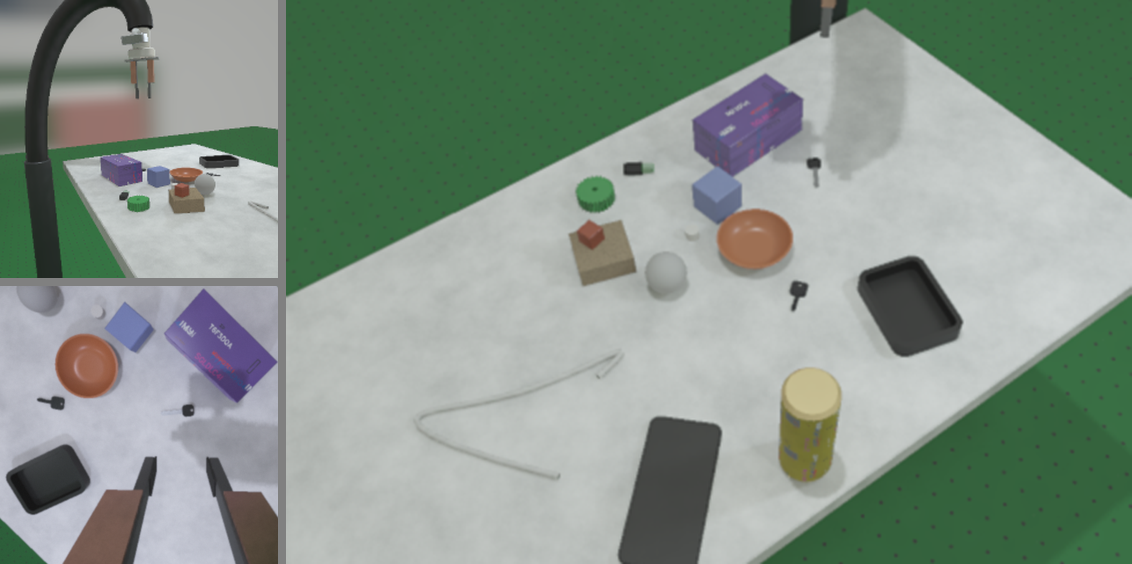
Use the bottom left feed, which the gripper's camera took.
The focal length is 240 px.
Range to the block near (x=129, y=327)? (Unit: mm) 309
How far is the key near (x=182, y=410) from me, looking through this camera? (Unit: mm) 357
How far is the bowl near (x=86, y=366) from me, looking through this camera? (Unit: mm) 369
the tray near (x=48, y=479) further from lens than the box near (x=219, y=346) yes
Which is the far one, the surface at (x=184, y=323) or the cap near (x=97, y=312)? cap near (x=97, y=312)
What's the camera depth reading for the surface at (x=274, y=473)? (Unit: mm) 355
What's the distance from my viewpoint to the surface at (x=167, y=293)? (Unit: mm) 330
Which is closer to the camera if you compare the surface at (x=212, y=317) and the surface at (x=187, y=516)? surface at (x=212, y=317)
